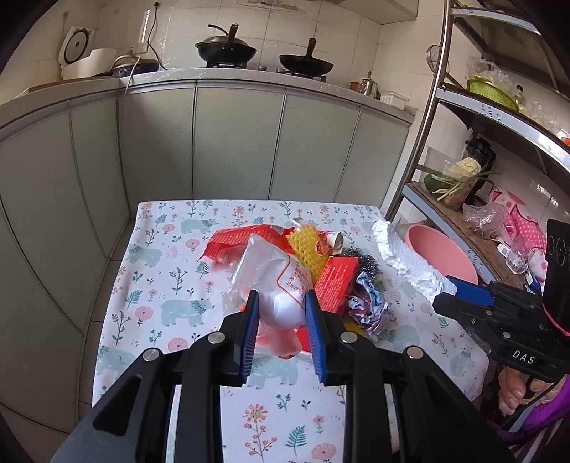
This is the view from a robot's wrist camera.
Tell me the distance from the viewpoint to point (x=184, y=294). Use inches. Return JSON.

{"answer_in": 9.7}

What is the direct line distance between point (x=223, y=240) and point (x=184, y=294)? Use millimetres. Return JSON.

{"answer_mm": 84}

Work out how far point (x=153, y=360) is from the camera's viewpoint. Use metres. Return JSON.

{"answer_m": 0.064}

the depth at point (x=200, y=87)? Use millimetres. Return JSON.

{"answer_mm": 693}

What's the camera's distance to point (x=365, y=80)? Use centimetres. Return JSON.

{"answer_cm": 102.1}

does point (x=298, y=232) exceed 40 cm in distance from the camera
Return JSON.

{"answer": false}

